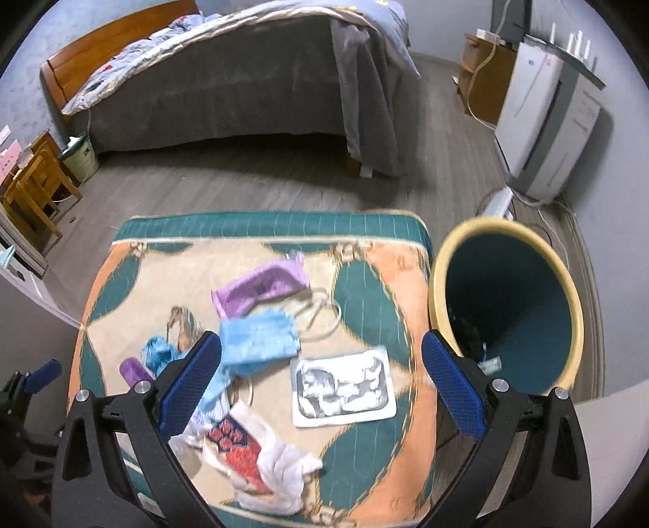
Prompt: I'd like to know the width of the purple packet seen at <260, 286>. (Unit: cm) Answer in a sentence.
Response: The real-world width of the purple packet seen at <260, 286> is close to 3.9 centimeters.

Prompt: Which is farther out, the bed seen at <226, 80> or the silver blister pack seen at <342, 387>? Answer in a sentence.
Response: For the bed seen at <226, 80> versus the silver blister pack seen at <342, 387>, the deeper object is the bed.

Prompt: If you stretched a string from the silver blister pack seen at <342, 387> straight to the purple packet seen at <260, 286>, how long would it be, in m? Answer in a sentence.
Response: A straight line from the silver blister pack seen at <342, 387> to the purple packet seen at <260, 286> would be 0.139 meters long.

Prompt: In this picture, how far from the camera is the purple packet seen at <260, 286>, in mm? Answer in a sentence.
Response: The distance from the camera to the purple packet seen at <260, 286> is 270 millimeters.

